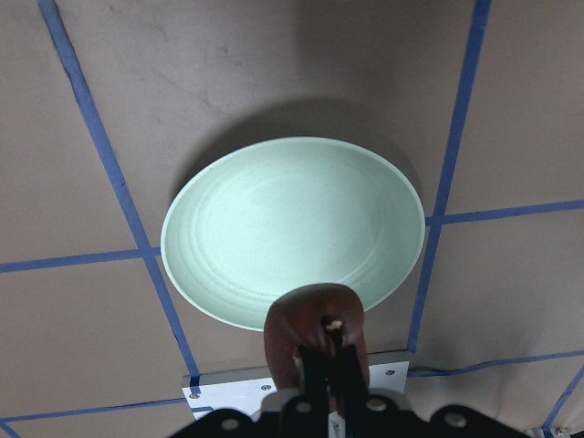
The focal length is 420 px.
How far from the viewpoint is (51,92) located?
25.2 cm

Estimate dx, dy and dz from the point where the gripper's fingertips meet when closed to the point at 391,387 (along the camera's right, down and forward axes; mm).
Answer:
(100, 140, 335)

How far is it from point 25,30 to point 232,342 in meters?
0.317

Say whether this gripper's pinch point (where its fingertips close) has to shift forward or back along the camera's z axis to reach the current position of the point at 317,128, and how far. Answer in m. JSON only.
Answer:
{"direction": "forward", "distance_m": 0.124}

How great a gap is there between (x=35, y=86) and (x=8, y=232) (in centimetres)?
12.7

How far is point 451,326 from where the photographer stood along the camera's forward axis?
44.9 cm

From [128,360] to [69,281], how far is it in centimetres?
12.4

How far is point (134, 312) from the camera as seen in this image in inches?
15.23

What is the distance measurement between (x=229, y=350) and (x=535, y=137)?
34.0cm

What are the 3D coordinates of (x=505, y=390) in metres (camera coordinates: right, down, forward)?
(0.276, 0.227, 0.555)

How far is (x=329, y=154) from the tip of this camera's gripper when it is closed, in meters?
0.166

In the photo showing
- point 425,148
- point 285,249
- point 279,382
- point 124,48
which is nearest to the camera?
point 279,382

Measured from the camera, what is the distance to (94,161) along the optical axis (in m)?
0.284

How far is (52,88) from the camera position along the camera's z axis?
0.250 meters

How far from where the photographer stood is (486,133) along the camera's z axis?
11.81 inches

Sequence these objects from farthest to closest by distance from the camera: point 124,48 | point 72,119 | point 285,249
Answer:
point 285,249 → point 72,119 → point 124,48

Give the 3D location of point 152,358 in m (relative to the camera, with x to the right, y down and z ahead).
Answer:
(-0.148, 0.144, 0.435)

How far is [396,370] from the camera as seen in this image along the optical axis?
474 millimetres

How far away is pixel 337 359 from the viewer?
14.6 centimetres

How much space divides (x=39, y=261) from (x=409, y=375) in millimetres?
407

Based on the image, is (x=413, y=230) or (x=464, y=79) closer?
(x=464, y=79)

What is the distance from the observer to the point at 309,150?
0.932ft

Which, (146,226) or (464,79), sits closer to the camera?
(464,79)

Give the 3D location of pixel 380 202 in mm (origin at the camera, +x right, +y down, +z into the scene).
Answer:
(65, -12, 325)

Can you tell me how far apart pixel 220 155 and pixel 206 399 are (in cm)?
30.9

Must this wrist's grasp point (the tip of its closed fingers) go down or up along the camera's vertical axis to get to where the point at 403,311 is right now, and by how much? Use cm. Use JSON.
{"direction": "down", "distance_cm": 3.6}

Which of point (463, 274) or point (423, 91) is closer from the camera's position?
point (423, 91)
